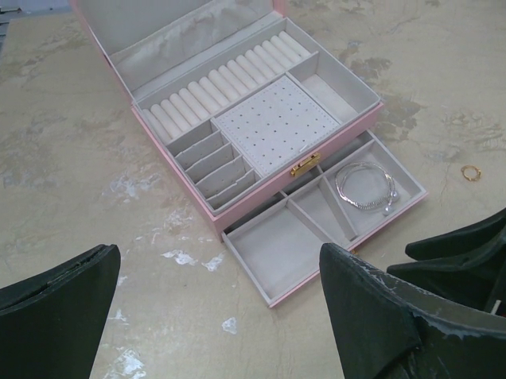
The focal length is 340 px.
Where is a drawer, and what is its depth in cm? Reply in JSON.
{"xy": [304, 218], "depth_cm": 38.8}
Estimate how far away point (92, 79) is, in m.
0.512
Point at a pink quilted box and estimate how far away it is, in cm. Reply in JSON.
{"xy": [254, 110], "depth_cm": 38.4}
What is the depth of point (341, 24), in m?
0.532
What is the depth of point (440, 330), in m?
0.063
